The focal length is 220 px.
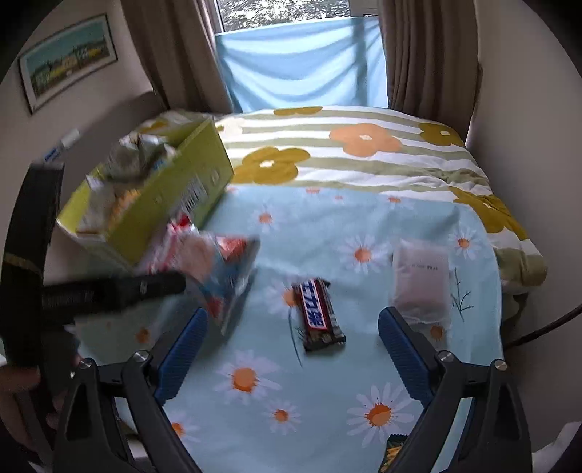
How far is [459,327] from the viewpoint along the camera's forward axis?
0.598 ft

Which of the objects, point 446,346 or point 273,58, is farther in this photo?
point 273,58

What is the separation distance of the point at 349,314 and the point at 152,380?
19.5cm

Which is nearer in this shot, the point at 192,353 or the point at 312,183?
the point at 192,353

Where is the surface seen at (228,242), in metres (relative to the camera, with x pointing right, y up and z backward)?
(-0.069, 0.008, -0.240)

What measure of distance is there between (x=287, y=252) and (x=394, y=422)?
0.230 metres

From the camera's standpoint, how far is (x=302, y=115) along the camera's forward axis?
96.9cm

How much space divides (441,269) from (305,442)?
216mm

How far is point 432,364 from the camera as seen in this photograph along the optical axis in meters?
0.066

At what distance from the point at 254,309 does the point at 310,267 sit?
0.081 metres

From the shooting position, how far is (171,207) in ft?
0.811

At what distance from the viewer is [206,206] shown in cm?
31.8

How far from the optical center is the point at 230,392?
0.184 meters

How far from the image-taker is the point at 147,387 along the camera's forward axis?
54 mm

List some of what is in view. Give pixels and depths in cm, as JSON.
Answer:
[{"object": "pale pouch", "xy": [422, 284], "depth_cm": 19.0}, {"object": "glossy chocolate bar", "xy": [320, 313], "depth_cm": 20.7}, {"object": "daisy-print cloth", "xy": [327, 418], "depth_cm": 15.8}, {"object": "green cardboard box", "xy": [171, 204], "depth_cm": 24.7}]

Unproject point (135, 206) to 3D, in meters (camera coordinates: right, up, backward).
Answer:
(-0.168, 0.046, -0.194)

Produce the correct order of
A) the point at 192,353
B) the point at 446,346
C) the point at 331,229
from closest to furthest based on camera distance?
1. the point at 192,353
2. the point at 446,346
3. the point at 331,229

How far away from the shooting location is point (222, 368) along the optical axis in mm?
200
